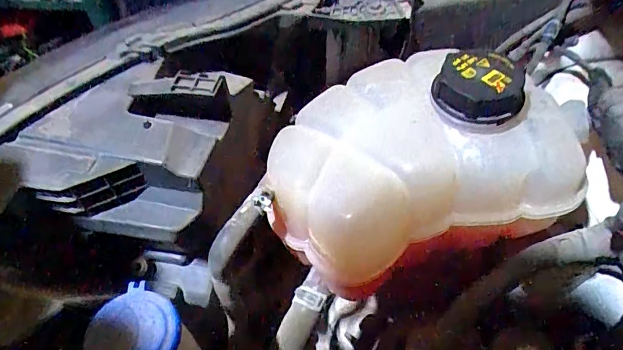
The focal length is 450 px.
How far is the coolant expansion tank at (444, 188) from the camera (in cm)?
35.3
